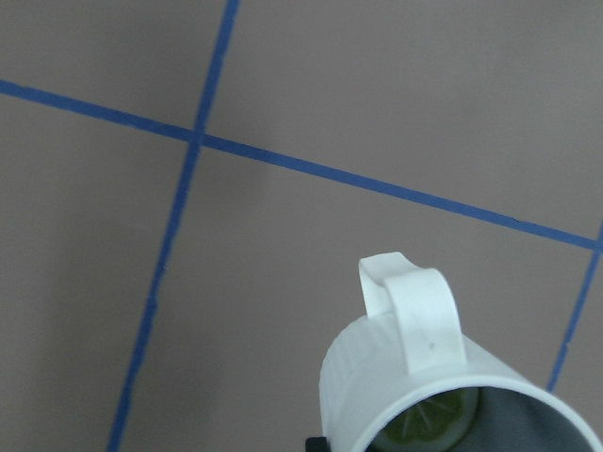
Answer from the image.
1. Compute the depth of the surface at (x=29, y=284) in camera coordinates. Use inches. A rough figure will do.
Seen from the camera, the surface at (x=29, y=284) lies at a depth of 13 inches.
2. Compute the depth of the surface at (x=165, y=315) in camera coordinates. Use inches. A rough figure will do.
Seen from the camera, the surface at (x=165, y=315) lies at a depth of 14 inches.
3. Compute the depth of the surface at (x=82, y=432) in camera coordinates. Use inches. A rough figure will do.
Seen from the camera, the surface at (x=82, y=432) lies at a depth of 14 inches.
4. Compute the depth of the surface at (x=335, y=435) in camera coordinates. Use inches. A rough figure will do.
Seen from the camera, the surface at (x=335, y=435) lies at a depth of 6 inches.
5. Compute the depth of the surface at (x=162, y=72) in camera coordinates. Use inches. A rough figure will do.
Seen from the camera, the surface at (x=162, y=72) lies at a depth of 13 inches.
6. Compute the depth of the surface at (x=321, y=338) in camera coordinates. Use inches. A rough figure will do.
Seen from the camera, the surface at (x=321, y=338) lies at a depth of 15 inches.
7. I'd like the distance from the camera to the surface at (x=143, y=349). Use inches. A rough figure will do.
The depth of the surface at (x=143, y=349) is 14 inches.
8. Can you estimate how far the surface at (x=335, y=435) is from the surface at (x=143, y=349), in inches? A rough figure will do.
Straight-line distance, the surface at (x=143, y=349) to the surface at (x=335, y=435): 10 inches.
